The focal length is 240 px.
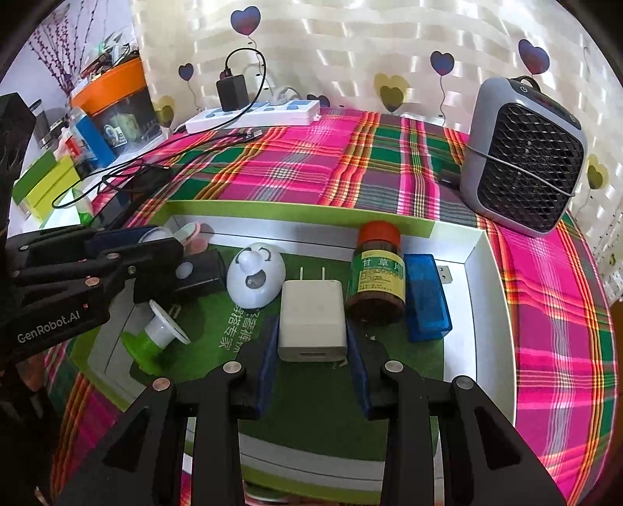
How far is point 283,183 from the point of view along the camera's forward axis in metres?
0.222

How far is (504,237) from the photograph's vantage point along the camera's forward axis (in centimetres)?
16.0

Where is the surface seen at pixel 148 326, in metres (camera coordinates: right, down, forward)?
(-0.089, 0.036, 0.107)

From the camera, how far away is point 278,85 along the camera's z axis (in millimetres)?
371

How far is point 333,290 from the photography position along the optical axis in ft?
0.397

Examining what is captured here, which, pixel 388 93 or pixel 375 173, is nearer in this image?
pixel 375 173

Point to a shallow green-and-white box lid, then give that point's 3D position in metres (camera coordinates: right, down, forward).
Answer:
(481, 273), at (0.107, 0.007, 0.122)

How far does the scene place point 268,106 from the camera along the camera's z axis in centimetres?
33.9

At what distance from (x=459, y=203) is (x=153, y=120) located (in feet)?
1.894

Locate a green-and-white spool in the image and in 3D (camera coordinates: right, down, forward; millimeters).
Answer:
(156, 337), at (-84, 42, 107)

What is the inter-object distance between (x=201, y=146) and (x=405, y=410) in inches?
15.59

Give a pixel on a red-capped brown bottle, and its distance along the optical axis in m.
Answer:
(377,273), 0.114 m

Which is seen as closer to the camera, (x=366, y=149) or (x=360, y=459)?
(x=360, y=459)

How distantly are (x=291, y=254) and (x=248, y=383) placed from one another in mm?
101

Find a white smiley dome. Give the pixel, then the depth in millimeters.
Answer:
(255, 278), 130 millimeters

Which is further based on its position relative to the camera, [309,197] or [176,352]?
[309,197]

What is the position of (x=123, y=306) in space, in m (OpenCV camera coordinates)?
(-0.135, 0.033, 0.133)

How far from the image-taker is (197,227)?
16.1 centimetres

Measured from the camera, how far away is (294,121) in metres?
0.321

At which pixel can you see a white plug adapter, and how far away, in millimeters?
(312, 319), 111 millimeters

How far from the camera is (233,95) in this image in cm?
32.7

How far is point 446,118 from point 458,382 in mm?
432

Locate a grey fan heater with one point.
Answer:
(524,156)
